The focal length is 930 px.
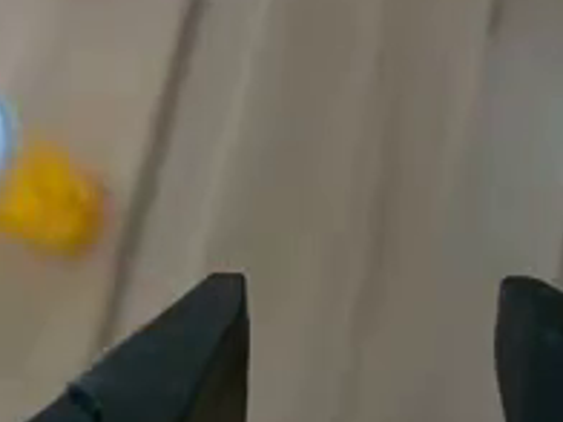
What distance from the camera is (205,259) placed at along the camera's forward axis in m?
0.37

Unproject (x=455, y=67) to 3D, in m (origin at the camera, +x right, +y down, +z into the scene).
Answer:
(0.070, -0.058, 0.373)

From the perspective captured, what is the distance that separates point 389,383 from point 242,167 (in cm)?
10.3

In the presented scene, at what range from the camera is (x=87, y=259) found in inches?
8.84

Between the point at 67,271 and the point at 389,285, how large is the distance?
0.16 m

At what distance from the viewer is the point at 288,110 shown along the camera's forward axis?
0.38m

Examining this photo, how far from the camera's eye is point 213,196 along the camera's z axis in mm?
378

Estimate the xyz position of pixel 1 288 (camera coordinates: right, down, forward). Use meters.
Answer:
(-0.067, 0.018, 0.227)

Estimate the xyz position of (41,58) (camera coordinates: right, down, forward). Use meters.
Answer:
(-0.061, -0.039, 0.238)

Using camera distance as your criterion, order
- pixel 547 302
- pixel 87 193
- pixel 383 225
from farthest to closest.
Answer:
pixel 383 225 → pixel 87 193 → pixel 547 302

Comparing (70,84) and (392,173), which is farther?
(392,173)

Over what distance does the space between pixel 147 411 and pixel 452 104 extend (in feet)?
1.03

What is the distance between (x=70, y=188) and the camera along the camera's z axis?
21.2 centimetres

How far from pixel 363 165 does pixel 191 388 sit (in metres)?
0.30

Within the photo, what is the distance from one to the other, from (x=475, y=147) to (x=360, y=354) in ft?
0.30

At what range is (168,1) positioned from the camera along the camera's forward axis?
235 mm

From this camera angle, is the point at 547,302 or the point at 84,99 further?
the point at 84,99

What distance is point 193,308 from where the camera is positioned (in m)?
0.10

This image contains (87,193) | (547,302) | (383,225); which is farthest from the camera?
(383,225)

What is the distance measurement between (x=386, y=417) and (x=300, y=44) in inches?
6.06

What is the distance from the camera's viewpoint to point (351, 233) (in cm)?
36.5

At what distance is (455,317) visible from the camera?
0.35m
